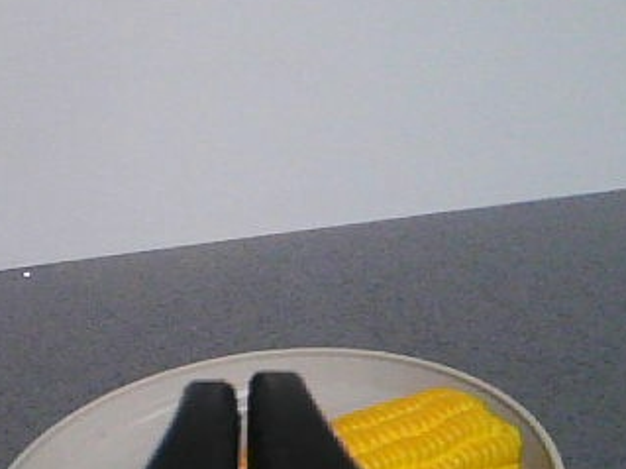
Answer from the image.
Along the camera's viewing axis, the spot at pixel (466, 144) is 69.8 cm out.
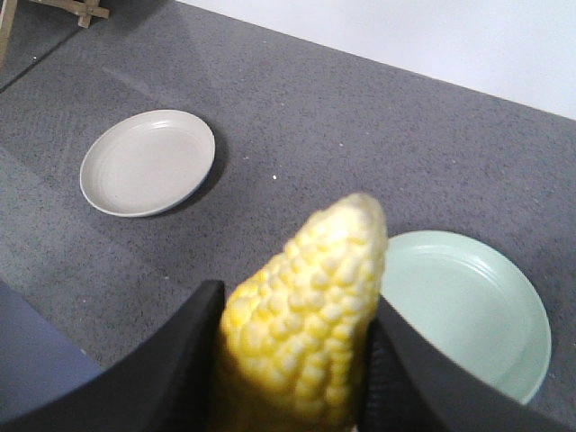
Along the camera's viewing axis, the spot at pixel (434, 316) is 46.0 cm out.
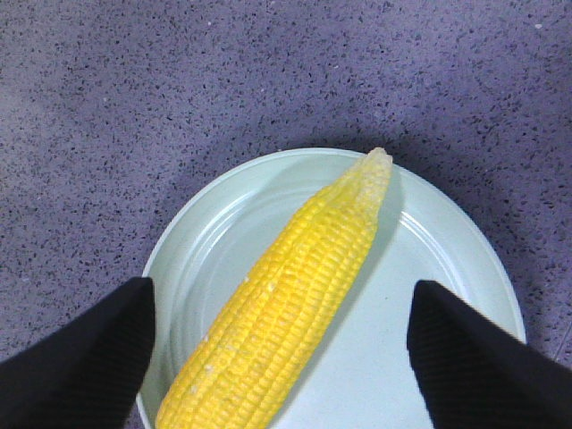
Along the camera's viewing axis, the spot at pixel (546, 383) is 7.2 cm out.
